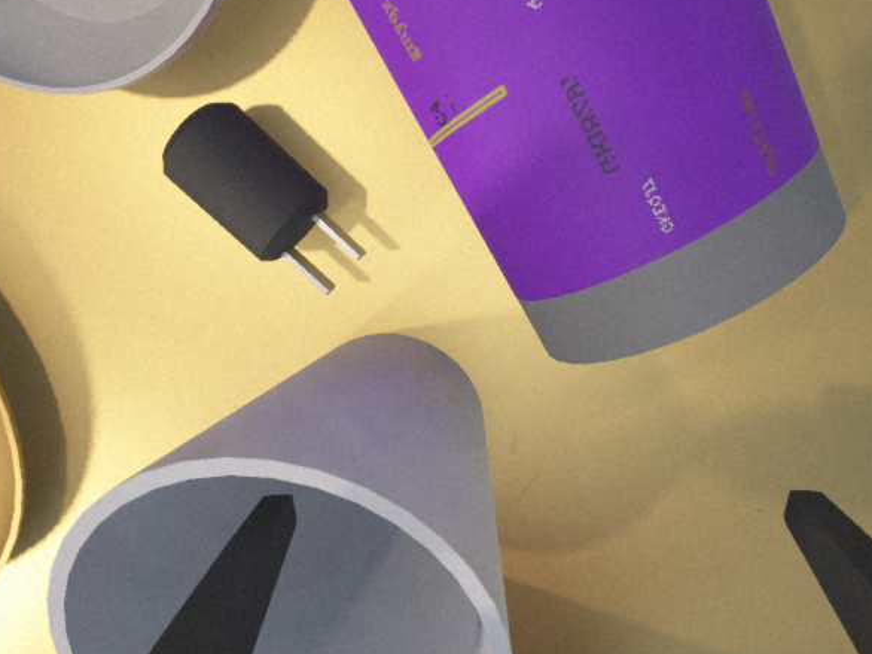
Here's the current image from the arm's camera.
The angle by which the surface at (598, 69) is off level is 0°.
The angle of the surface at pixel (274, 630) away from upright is 8°.
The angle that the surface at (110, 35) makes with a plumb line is 58°.
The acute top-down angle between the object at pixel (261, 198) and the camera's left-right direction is 43°.
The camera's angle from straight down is 20°.
